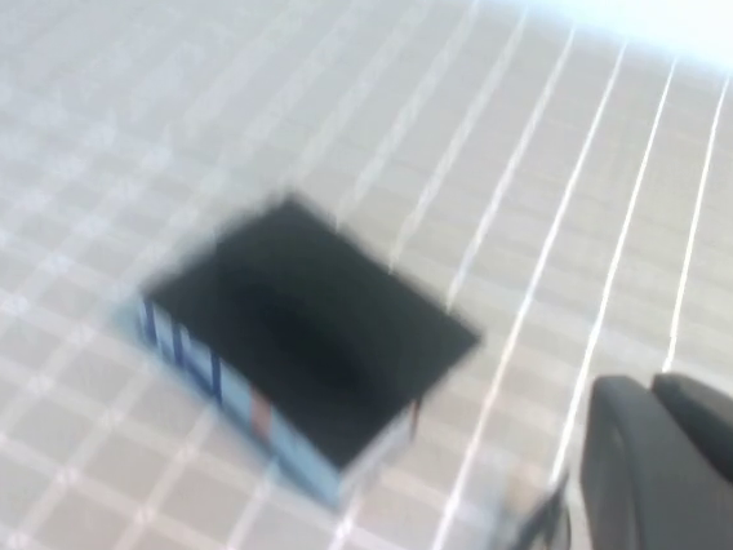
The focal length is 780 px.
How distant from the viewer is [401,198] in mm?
625

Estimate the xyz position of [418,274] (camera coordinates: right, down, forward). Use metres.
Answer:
(0.038, 0.000, 0.569)

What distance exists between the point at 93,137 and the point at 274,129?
145 millimetres

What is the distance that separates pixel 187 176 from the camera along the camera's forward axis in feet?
2.012

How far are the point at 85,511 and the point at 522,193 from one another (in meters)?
0.407

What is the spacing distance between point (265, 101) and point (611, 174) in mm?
305

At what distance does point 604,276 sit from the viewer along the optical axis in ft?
1.936

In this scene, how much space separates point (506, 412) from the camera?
497 mm

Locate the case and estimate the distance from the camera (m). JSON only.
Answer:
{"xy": [312, 332], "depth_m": 0.460}

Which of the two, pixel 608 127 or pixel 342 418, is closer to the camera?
pixel 342 418

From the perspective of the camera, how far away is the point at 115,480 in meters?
0.436

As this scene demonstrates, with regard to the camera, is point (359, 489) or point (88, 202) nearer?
point (359, 489)

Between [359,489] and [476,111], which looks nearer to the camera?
[359,489]

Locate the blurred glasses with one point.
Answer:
[532,533]

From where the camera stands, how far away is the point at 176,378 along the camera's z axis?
48.6 cm

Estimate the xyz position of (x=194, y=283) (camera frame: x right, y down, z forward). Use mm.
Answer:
(-105, 5, 475)

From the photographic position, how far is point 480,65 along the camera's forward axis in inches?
30.18

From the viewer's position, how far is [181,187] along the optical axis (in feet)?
1.979

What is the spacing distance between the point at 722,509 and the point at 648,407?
0.94 inches
